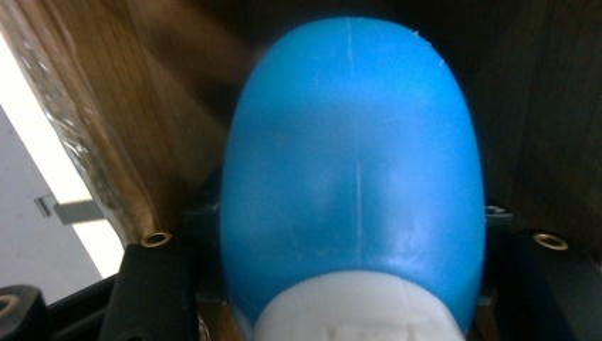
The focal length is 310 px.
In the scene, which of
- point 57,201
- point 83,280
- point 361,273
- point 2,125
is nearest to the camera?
point 361,273

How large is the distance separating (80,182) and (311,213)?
0.273 meters

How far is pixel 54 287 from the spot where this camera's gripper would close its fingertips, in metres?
1.481

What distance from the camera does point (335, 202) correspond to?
0.221 ft

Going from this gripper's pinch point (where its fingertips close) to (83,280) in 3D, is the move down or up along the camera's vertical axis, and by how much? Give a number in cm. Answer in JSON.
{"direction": "down", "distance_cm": 40.2}

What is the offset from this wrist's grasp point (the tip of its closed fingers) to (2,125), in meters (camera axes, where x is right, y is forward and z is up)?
(-0.888, 0.786, 0.141)

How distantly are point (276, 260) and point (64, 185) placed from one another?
27.9 cm

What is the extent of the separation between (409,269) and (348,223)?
1.6cm

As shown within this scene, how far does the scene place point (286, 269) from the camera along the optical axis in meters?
0.068

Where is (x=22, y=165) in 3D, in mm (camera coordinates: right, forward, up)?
(-880, 963, 18)

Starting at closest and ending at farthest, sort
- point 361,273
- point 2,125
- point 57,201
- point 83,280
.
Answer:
point 361,273 < point 57,201 < point 2,125 < point 83,280

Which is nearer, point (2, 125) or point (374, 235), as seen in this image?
point (374, 235)

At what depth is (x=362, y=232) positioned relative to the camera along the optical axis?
66 mm

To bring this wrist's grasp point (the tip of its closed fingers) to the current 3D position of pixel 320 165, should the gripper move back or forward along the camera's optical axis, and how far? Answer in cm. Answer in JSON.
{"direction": "back", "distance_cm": 4.5}

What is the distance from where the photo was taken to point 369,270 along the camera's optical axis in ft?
0.214

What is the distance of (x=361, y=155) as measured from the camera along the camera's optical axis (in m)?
0.068

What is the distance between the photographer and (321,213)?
2.66 inches

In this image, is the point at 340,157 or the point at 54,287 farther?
the point at 54,287

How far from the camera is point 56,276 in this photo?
114.4 cm

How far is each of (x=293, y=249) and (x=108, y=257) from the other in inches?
11.77

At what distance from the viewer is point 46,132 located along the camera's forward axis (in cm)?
24.4

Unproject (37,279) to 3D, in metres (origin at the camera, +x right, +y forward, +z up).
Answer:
(-0.992, 1.150, -0.406)

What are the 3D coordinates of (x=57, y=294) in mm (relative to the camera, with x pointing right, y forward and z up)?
(-939, 1177, -476)

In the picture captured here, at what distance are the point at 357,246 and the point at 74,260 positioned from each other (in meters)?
1.377

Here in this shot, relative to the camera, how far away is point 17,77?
0.225 metres

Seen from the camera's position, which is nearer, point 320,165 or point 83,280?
point 320,165
